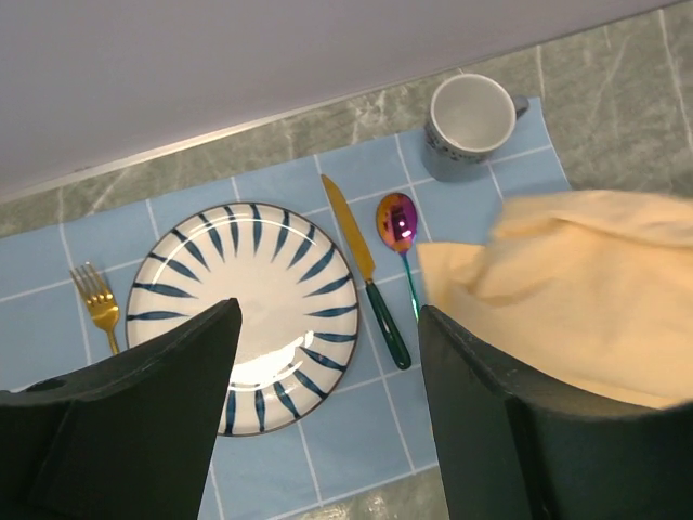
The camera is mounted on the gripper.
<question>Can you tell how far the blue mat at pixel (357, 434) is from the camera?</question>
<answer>approx. 368 mm</answer>
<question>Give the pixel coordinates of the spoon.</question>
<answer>(400, 224)</answer>
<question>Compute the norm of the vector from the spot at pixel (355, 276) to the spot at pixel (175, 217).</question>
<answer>approx. 178 mm</answer>
